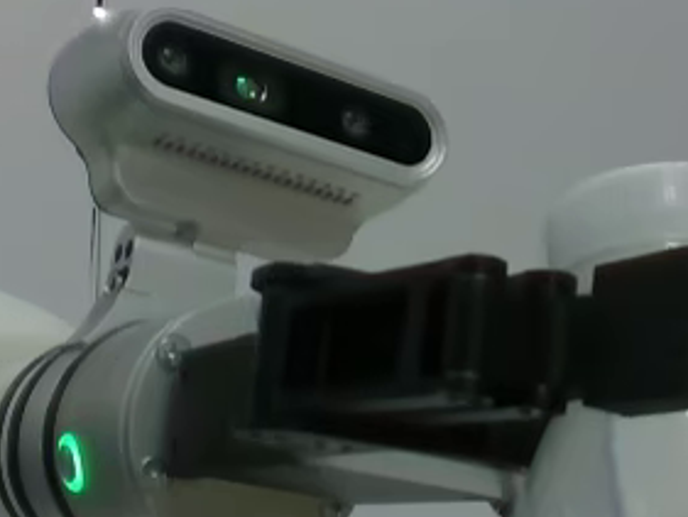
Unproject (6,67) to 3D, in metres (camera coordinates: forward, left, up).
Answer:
(0.762, 0.172, 0.097)

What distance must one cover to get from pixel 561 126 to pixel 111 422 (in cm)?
57.4

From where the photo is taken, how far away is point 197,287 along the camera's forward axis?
35.1cm

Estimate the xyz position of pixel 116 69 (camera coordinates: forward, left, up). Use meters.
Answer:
(0.322, 0.049, 0.041)

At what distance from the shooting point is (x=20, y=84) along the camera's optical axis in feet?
2.51

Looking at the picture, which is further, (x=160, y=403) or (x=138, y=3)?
(x=138, y=3)

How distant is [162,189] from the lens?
34.4 centimetres

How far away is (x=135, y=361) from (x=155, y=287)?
0.06m

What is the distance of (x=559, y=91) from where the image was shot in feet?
2.71

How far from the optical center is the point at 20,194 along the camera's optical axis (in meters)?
0.76

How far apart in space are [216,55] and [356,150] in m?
0.04

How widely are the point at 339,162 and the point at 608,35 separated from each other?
0.52 metres

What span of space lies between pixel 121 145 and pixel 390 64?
0.48 meters

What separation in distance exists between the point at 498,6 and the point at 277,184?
1.615 feet

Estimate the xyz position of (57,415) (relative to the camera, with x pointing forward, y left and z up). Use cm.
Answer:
(30.9, 6.0, -3.3)

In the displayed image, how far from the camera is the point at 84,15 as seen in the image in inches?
30.42

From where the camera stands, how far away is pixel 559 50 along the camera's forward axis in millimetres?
825

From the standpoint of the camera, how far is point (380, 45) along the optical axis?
0.81 meters

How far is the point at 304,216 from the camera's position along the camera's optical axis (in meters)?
0.36
